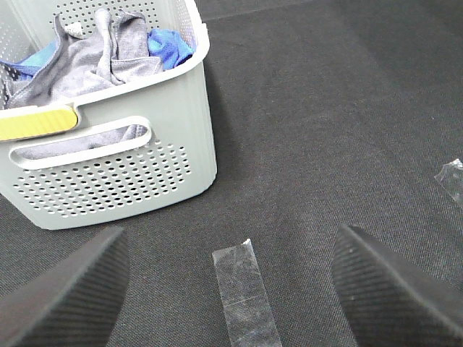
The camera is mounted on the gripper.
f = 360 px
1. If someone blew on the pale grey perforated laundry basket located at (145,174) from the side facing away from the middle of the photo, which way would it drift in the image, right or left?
right
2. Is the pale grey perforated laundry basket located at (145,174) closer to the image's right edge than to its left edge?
no
